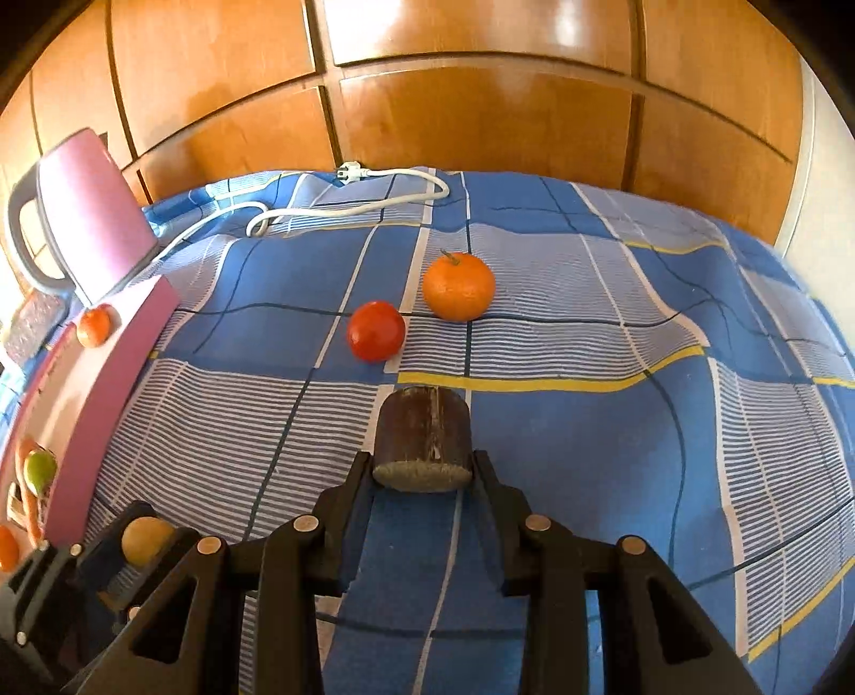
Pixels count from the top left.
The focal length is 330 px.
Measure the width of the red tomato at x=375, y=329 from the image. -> roughly 1.1 inches
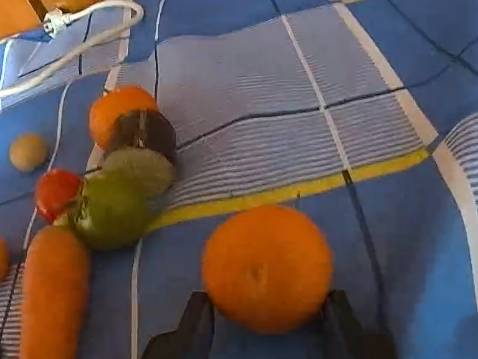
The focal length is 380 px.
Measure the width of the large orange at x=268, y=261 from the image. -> roughly 1.5 inches
